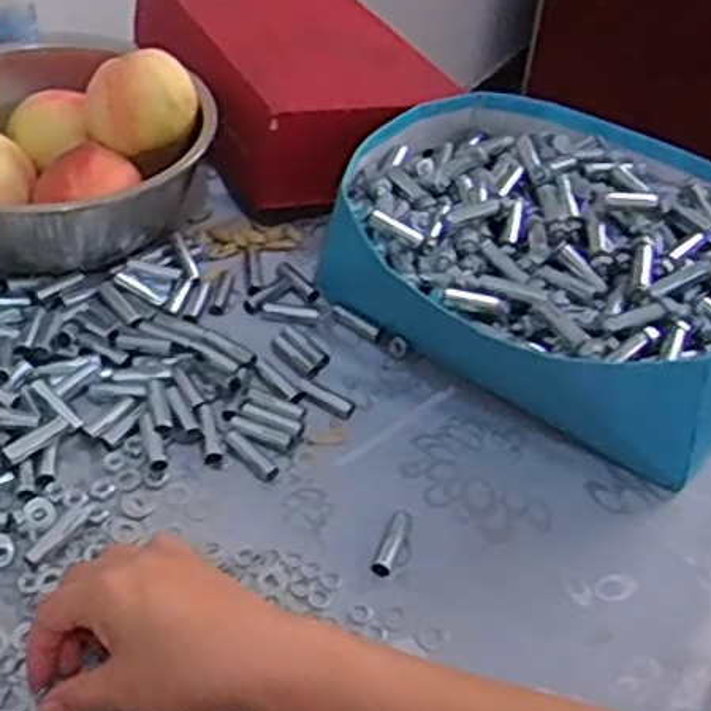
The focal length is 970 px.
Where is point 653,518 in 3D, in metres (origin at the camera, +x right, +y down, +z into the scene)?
(0.173, 0.095, 0.577)

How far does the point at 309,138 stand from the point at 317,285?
4.20 inches

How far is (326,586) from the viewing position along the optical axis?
522 mm

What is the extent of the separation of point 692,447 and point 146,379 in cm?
32.5

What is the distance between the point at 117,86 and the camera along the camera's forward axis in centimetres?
67.3

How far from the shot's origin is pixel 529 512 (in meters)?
0.57

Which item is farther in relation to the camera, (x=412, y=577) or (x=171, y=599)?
(x=412, y=577)

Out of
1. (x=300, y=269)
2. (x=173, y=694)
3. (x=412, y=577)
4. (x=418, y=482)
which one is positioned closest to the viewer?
(x=173, y=694)

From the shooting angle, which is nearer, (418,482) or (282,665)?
(282,665)

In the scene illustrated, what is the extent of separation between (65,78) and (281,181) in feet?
0.62

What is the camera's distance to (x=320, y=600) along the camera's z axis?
516 millimetres

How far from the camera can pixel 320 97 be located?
727 mm

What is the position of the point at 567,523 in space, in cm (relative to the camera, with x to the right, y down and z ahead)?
(12.2, 9.7, 56.9)

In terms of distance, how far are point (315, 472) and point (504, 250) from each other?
0.19 metres

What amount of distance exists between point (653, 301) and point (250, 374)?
0.829 ft

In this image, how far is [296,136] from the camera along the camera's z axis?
2.263ft

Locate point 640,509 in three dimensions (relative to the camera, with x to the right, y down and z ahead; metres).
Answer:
(0.167, 0.090, 0.581)

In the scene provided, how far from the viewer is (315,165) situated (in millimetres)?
711

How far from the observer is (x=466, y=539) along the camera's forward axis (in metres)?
0.55

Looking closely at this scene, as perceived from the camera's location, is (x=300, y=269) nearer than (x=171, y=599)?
No

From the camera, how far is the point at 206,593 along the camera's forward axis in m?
0.43

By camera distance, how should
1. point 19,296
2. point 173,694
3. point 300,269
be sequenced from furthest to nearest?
point 300,269 → point 19,296 → point 173,694

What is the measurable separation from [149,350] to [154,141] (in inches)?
6.34
